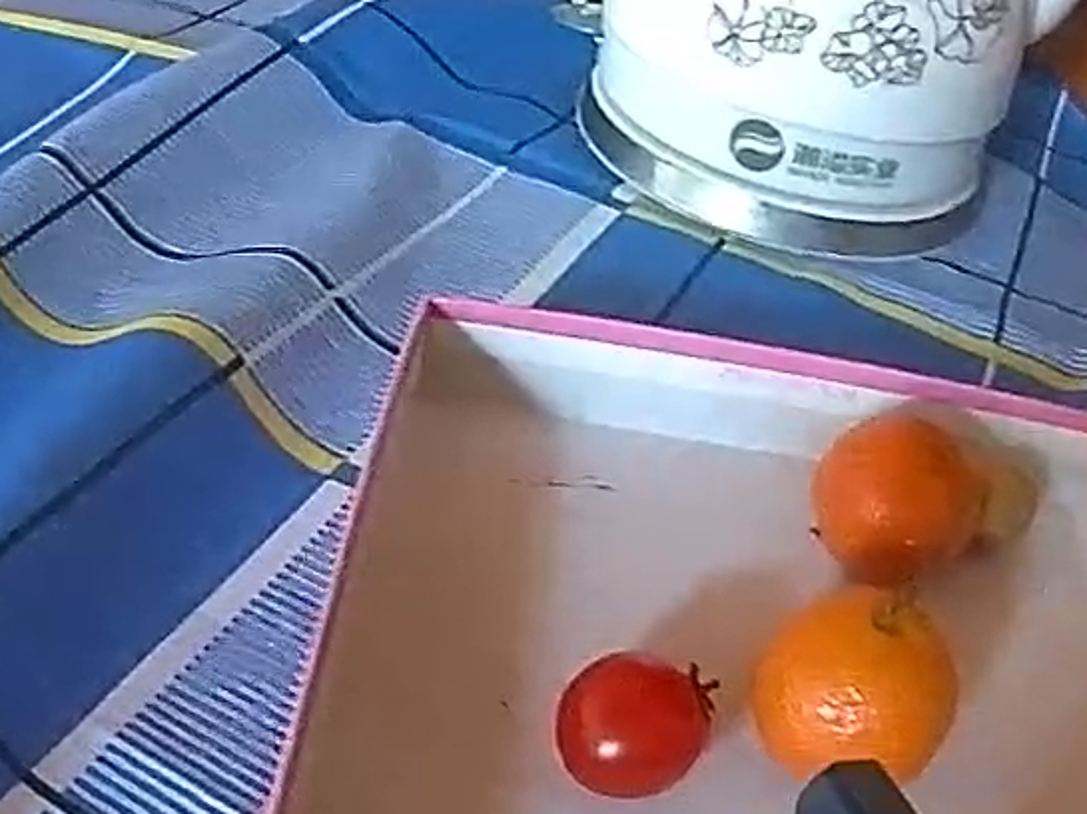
Operator: Set the gripper width for the small red fruit at (631, 723): how wide is it? Answer in inches. Tell me briefly.
Robot: 1.1 in, roughly.
Operator: what is distance between the orange at (852, 679) and the small red fruit at (631, 723)
Answer in inches. Tell me briefly.
Robot: It comes to 1.7 in.
